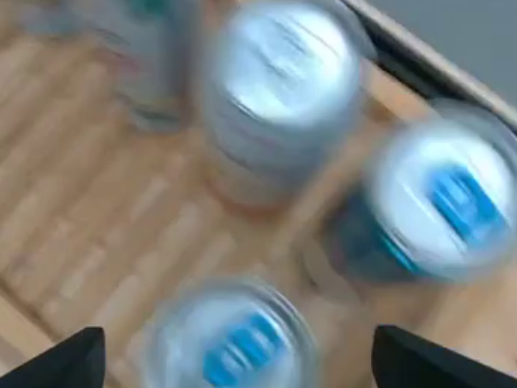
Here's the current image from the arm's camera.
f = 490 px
<question>Gripper yanks the Spindrift can located at (438,217) sideways, camera view: which way does it go, left or right?</question>
<answer>left</answer>
<question>If the silver can located at (281,107) is dragged toward the Spindrift can located at (438,217), which side of the silver can located at (281,107) leads, right or left?</question>
<answer>right</answer>
